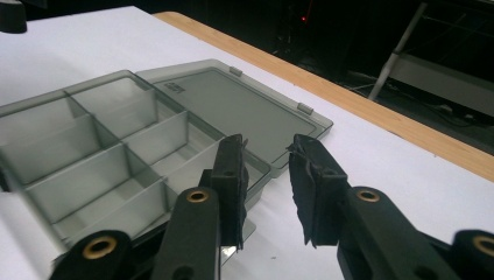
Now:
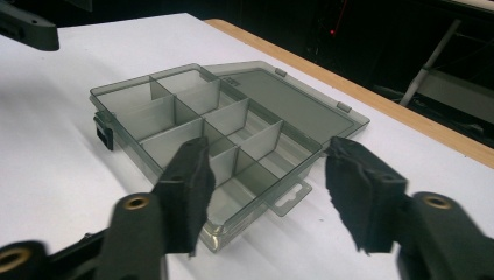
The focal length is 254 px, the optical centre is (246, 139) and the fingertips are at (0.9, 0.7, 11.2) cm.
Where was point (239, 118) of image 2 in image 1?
[178, 134]
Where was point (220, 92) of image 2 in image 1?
[158, 103]
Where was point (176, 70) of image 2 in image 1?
[101, 80]
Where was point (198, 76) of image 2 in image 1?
[133, 84]
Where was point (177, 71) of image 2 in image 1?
[103, 81]
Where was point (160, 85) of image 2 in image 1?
[75, 102]
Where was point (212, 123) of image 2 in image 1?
[135, 148]
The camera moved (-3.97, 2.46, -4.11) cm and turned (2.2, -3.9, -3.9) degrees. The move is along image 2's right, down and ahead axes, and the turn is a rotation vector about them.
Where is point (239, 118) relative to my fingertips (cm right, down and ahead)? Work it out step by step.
In image 1: (178, 134)
Lens distortion: small
With the camera's turn undone = (178, 134) rotated by (-2.2, 3.9, 3.9) degrees = (196, 140)
Disparity in x = 196 - 239 = -43 px
Pixels from centre = 196 - 246 = -50 px
Depth = (focal length * move right - pixels from centre * move ahead) / disparity = (254 * (-3.97) - (-50) * (-4.11)) / (-43) = (-1008.38 - 205.5) / (-43) = -1213.88 / (-43) = 28.2 cm
Right of the camera = (x - centre x) * depth / focal length = (239 - 246) * 28.2 / 254 = -0.8 cm
Down from the camera = (y - centre y) * depth / focal length = (118 - 139) * 28.2 / 254 = -2.3 cm
From the fingertips = (right, down, depth) - fingertips = (-0.8, -2.3, 28.2) - (0.9, 0.7, 11.2) = (-1.7, -3.0, 17.0) cm
Is that point where the fingertips would close? no
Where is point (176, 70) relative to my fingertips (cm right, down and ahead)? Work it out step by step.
In image 1: (101, 80)
Lens distortion: small
With the camera's turn undone = (101, 80) rotated by (-2.2, 3.9, 3.9) degrees = (128, 83)
Disparity in x = 128 - 176 = -48 px
Pixels from centre = 128 - 246 = -118 px
Depth = (focal length * move right - pixels from centre * move ahead) / disparity = (254 * (-3.97) - (-118) * (-4.11)) / (-48) = (-1008.38 - 484.98) / (-48) = -1493.36 / (-48) = 31.1 cm
Right of the camera = (x - centre x) * depth / focal length = (176 - 246) * 31.1 / 254 = -8.6 cm
Down from the camera = (y - centre y) * depth / focal length = (70 - 139) * 31.1 / 254 = -8.4 cm
From the fingertips = (right, down, depth) - fingertips = (-8.6, -8.4, 31.1) - (0.9, 0.7, 11.2) = (-9.5, -9.1, 19.9) cm
Is that point where the fingertips would close? no
